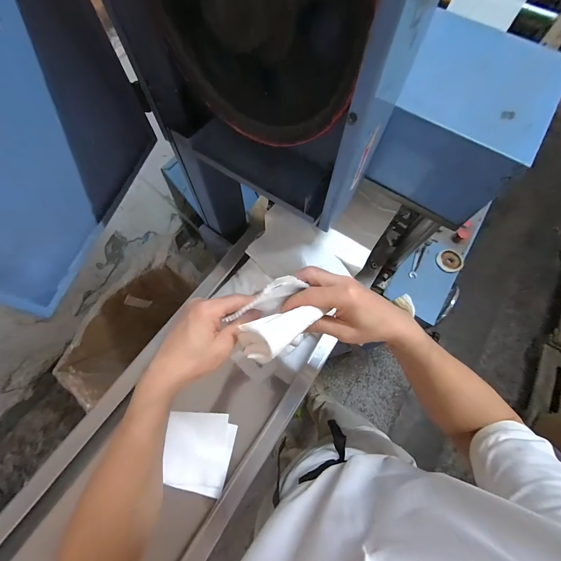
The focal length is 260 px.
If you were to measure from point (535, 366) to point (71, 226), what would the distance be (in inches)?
85.47

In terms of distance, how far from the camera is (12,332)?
3.686 feet

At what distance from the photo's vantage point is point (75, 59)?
363mm

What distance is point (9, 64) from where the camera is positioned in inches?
14.60

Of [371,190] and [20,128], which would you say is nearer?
[20,128]

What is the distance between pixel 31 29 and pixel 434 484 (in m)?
0.730

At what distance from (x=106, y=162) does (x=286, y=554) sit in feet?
2.040

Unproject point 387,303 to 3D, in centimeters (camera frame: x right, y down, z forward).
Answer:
(12.9, 2.8, 31.2)

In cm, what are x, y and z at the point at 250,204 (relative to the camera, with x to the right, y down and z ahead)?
(-11.0, -28.0, 95.1)

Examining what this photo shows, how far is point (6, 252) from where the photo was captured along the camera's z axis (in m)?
0.373

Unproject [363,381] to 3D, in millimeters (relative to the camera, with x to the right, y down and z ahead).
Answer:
(463, 566, 1449)

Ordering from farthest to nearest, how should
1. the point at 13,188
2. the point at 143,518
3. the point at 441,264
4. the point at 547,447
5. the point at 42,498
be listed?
1. the point at 441,264
2. the point at 42,498
3. the point at 13,188
4. the point at 547,447
5. the point at 143,518

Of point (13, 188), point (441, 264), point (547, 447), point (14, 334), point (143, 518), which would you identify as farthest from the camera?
point (14, 334)

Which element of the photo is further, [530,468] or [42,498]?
[42,498]

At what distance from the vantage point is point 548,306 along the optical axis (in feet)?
4.922

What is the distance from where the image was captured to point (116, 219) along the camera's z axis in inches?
49.87

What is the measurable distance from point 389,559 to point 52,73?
67.4cm

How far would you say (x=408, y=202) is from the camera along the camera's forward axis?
1.577 ft

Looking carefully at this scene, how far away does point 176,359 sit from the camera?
264mm

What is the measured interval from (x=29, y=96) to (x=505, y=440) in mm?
808

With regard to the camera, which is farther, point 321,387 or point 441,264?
point 321,387

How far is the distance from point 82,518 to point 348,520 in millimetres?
280

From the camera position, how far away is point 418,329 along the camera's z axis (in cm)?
31.5
